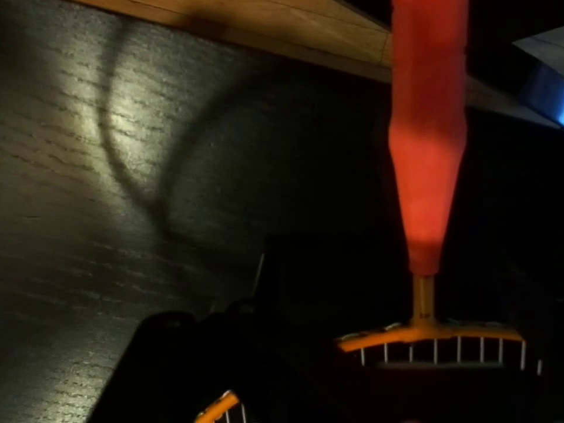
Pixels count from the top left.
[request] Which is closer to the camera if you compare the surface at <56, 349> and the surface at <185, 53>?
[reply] The surface at <185, 53>
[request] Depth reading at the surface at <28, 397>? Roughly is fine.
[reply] 196 millimeters
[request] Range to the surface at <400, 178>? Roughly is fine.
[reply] 151 millimeters
